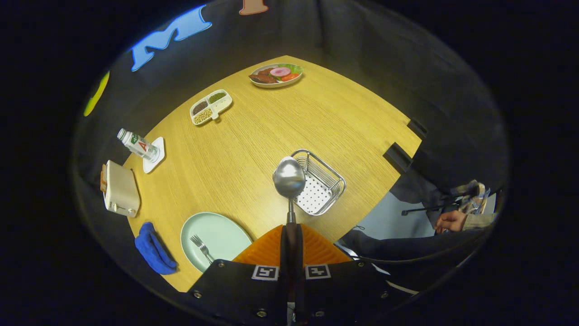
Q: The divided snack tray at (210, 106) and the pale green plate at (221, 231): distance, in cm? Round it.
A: 45 cm
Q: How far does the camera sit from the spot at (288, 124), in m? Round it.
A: 0.37 m
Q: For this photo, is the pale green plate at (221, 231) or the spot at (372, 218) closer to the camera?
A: The pale green plate at (221, 231)
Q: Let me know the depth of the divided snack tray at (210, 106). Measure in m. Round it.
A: 0.42 m
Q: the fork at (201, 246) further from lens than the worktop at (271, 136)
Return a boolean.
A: False
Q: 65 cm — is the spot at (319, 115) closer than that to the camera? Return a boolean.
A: True
